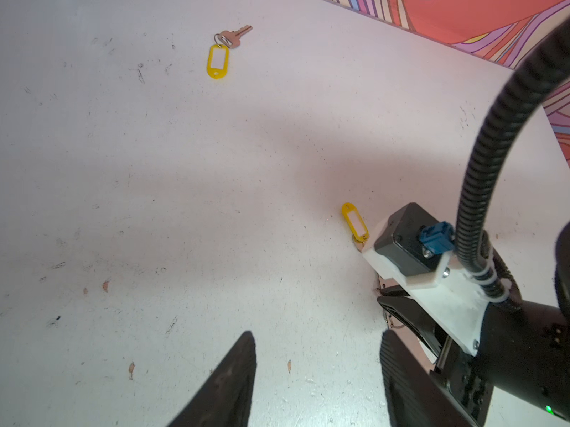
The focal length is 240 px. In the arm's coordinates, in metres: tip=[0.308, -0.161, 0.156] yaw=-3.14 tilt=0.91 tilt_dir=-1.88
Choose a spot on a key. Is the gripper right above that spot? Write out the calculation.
Key: at (232, 37)
Where the gripper would land: (257, 328)
Gap right in the image ≈ -0.063 m
Gap up in the image ≈ 0.320 m
Image right, in the arm's axes = (cos(yaw), sin(yaw)) = (cos(-3.14), sin(-3.14)) = (-1.000, -0.002)
Image up, in the arm's axes = (-sin(yaw), cos(yaw)) = (0.002, -1.000)
Move = gap right · image right + gap up · image up = -0.063 · (-1.000, -0.002) + 0.320 · (0.002, -1.000) = (0.064, -0.320) m
Goal = tip + move = (0.308, -0.161) + (0.064, -0.320) = (0.372, -0.481) m
Length of the move = √(0.064² + (-0.320)²) = 0.326 m
Lined up (within 0.02 m)? 0.326 ≥ 0.02, so no
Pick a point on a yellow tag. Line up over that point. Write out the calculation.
Yellow tag: at (218, 59)
Where the gripper would land: (257, 328)
Gap right in the image ≈ -0.075 m
Gap up in the image ≈ 0.280 m
Image right, in the arm's axes = (cos(yaw), sin(yaw)) = (cos(-3.14), sin(-3.14)) = (-1.000, -0.002)
Image up, in the arm's axes = (-sin(yaw), cos(yaw)) = (0.002, -1.000)
Move = gap right · image right + gap up · image up = -0.075 · (-1.000, -0.002) + 0.280 · (0.002, -1.000) = (0.076, -0.280) m
Goal = tip + move = (0.308, -0.161) + (0.076, -0.280) = (0.384, -0.441) m
Length of the move = √(0.076² + (-0.280)²) = 0.290 m
Lined up already (within 0.02 m)? 0.290 ≥ 0.02, so no
